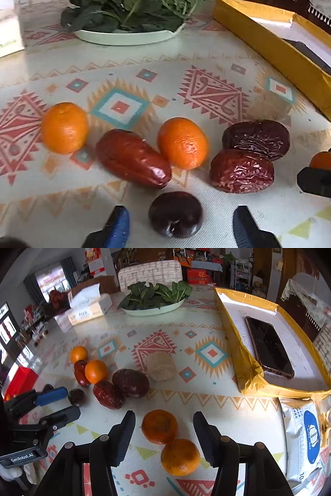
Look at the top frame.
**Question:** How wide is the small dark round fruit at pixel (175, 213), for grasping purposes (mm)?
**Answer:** 30 mm.

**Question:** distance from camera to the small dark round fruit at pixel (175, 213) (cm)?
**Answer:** 11.8 cm.

